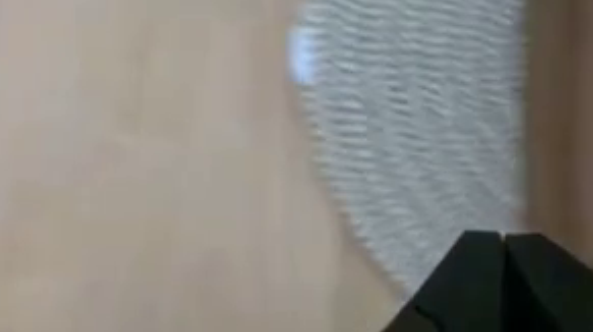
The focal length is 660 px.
### How much distance separates the camera from the round woven mat seen at (414,70)? Report lengths in cm. Digits only.
20.8

### Could you estimate how far point (60,282) is from the camera? Report lengths in cm. Digits only.
19.8

### From the camera, how far is point (186,5)? Report lengths in cm. Digits only.
21.9

### Straight-line distance, the round woven mat seen at (414,70) to point (186,5)? Report lengths in cm. Digits only.
7.6

### So how far away from us is point (306,1) in this picture? Report lengths in cm. Digits only.
21.8

### please estimate depth for point (471,92)
Report lengths in cm. Digits only.
20.6

